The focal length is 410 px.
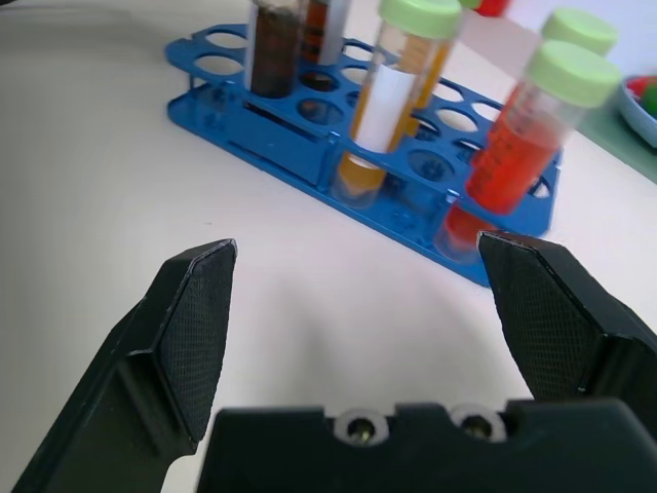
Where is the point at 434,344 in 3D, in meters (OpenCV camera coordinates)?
(0.053, 0.048, 0.196)

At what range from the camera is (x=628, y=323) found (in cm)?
6.2

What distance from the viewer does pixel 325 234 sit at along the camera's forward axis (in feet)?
0.757

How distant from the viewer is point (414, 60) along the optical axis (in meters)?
0.180

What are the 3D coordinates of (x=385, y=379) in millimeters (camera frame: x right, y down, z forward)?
(26, 59, 178)

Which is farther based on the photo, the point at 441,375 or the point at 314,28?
the point at 314,28

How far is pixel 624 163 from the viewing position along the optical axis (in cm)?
38.4

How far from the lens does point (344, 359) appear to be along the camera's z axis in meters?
0.180

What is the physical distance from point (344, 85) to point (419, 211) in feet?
0.304

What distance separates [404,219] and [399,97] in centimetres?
7.7

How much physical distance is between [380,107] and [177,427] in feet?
0.558

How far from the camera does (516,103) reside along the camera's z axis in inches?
6.91

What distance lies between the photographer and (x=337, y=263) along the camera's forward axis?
0.218 metres

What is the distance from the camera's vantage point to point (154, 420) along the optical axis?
65mm

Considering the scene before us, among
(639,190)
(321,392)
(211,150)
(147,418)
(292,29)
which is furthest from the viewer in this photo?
(639,190)

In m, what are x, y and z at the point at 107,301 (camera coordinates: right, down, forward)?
(-0.093, 0.024, 0.169)

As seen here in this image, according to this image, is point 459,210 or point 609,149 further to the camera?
point 609,149

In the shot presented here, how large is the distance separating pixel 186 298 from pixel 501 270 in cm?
6.9

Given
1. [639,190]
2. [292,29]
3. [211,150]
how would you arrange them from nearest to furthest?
1. [292,29]
2. [211,150]
3. [639,190]

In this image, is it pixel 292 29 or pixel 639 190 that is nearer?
pixel 292 29

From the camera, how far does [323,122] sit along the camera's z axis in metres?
0.231

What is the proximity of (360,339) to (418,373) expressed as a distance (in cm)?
3.0

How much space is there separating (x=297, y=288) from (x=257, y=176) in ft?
0.278
